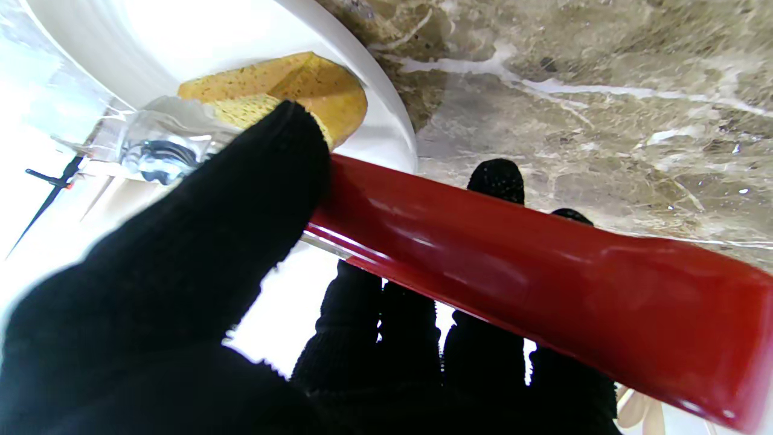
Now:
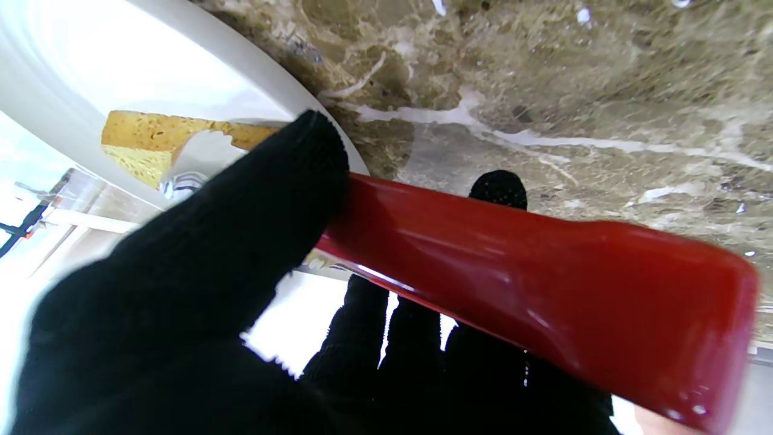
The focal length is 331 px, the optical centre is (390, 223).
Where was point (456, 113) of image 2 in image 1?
[490, 64]
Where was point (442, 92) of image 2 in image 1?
[479, 44]
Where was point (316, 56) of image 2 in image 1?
[369, 13]
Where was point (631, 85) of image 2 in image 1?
[645, 39]
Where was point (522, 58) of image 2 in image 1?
[552, 15]
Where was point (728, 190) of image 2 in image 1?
[725, 132]
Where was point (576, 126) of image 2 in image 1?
[595, 75]
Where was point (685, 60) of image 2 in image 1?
[690, 17]
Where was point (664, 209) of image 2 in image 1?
[669, 150]
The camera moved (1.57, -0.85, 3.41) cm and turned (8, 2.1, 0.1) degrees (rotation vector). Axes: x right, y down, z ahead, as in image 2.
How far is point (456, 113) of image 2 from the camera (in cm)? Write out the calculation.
In image 1: (490, 64)
Lens distortion: small
With the camera's turn undone = (490, 64) rotated by (-8, -2.1, -0.1) degrees = (472, 119)
Shift in x = 472 − 456 = 16 px
Pixels from centre = 472 − 390 = 82 px
Depth = (focal length × move right − pixels from centre × move ahead) / shift = (331 × 1.57 − 82 × 3.41) / 16 = (519.67 − 279.62) / 16 = 240.05 / 16 = 15.0 cm
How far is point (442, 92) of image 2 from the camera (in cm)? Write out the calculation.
In image 1: (479, 44)
Lens distortion: small
With the camera's turn undone = (479, 44) rotated by (-8, -2.1, -0.1) degrees = (461, 101)
Shift in x = 461 − 442 = 19 px
Pixels from centre = 461 − 390 = 71 px
Depth = (focal length × move right − pixels from centre × move ahead) / shift = (331 × 1.57 − 71 × 3.41) / 19 = (519.67 − 242.11) / 19 = 277.56 / 19 = 14.6 cm
